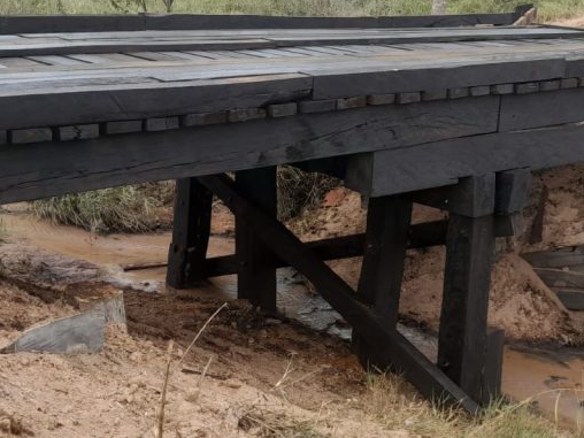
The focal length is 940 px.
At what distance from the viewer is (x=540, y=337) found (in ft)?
22.9

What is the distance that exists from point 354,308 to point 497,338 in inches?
32.8

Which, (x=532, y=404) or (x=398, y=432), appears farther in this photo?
(x=532, y=404)

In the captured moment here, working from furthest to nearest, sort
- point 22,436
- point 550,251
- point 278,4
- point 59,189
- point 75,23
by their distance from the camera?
point 278,4 → point 550,251 → point 75,23 → point 59,189 → point 22,436

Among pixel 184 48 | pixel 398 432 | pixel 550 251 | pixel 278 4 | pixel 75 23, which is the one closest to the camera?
pixel 398 432

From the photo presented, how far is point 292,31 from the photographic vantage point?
20.6 feet

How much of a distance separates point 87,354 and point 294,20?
3.77 m

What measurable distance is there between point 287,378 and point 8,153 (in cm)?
217

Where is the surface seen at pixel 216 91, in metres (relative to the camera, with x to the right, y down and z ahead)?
(-0.28, -0.49, 3.58)

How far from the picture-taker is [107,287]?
19.4 ft

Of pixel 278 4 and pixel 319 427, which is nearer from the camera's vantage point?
pixel 319 427

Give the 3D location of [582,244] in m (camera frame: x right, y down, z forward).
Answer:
(2.18, 0.19, 6.99)

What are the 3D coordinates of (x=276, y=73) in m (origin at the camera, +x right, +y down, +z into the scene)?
(-0.07, -0.62, 4.00)

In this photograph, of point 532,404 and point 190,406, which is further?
point 532,404

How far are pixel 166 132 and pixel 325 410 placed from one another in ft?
4.81

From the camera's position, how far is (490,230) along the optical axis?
5090 mm

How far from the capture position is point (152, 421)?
3195 mm

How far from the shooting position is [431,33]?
629 cm

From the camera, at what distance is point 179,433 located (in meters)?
3.13

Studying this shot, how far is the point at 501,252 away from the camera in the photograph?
23.8 ft

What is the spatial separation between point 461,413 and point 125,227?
14.7 feet

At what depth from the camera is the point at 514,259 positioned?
7191 millimetres

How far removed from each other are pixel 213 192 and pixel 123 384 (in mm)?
3088
